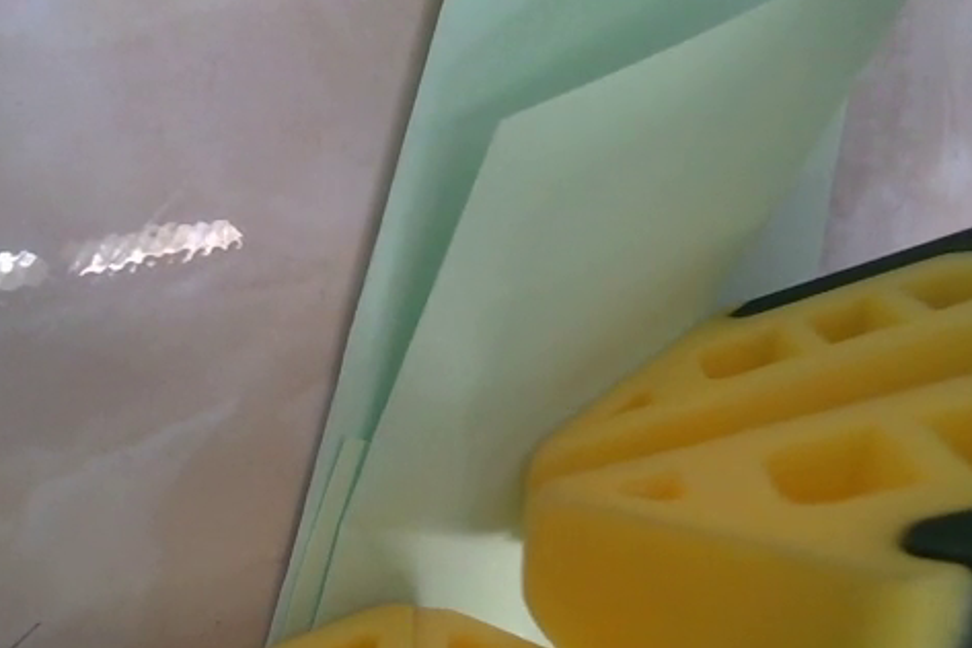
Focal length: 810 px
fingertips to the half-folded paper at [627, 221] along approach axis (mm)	33
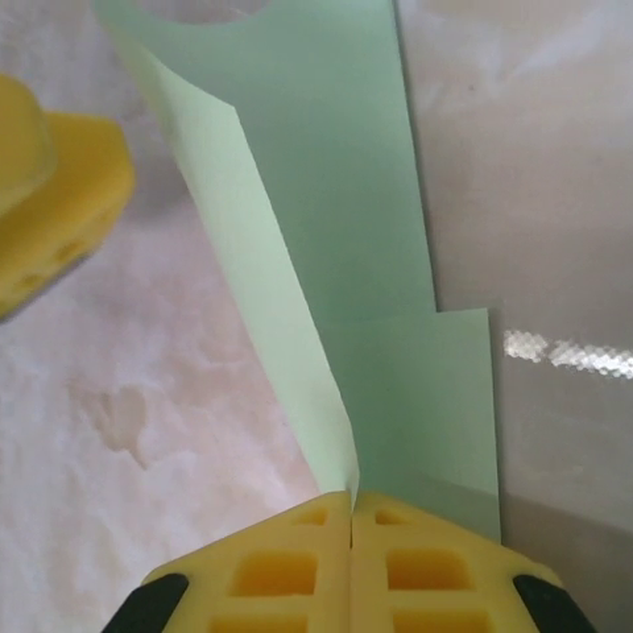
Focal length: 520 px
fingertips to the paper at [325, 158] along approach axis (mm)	50
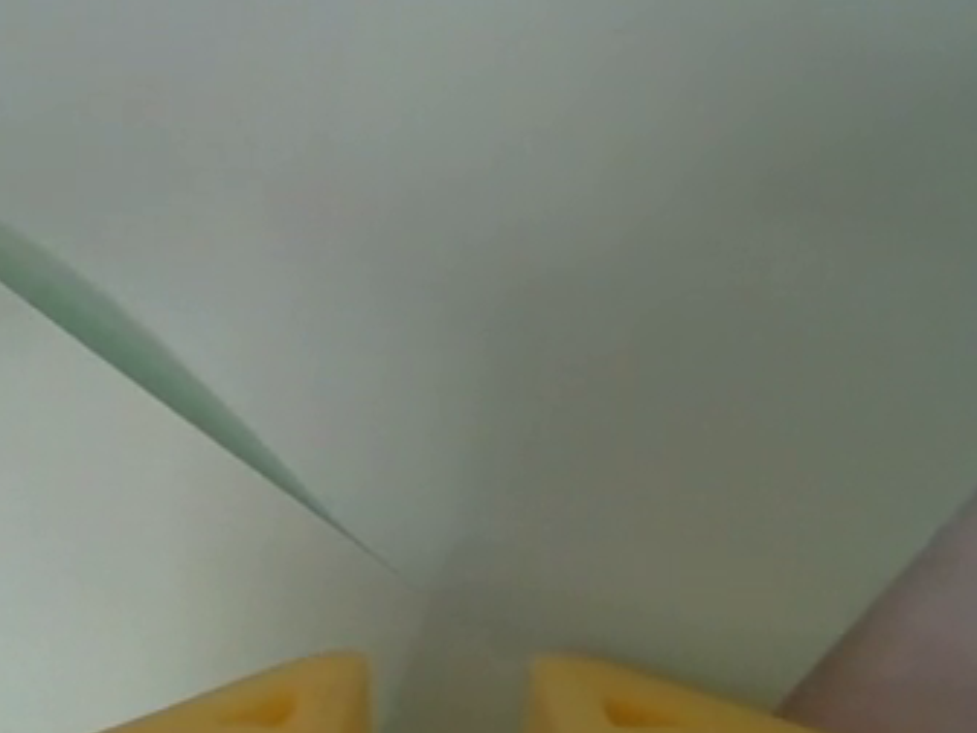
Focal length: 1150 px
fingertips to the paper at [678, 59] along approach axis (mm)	14
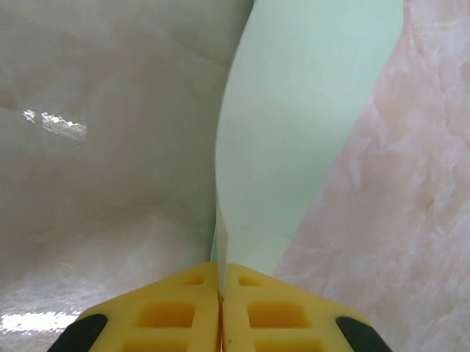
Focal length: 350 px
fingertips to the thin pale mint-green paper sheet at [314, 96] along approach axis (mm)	59
